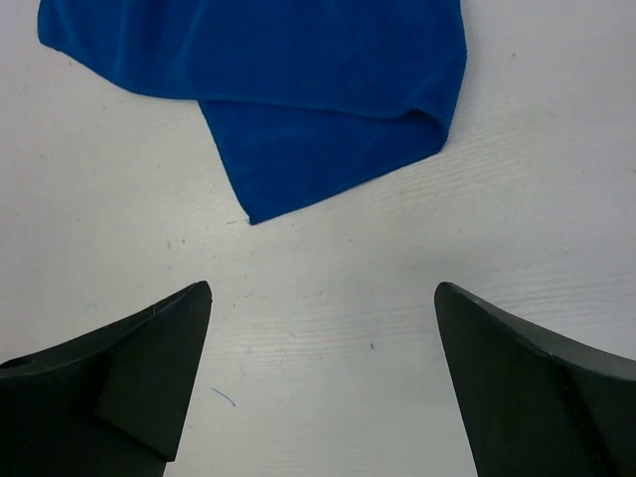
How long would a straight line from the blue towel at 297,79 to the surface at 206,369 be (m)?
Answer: Around 0.237 meters
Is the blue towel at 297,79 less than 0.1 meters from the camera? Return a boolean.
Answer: False
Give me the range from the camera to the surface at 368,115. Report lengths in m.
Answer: Around 0.261 meters
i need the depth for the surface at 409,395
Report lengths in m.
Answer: Around 0.273 meters
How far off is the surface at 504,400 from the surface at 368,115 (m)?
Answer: Around 0.208 meters
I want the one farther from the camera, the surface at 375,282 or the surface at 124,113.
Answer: The surface at 124,113
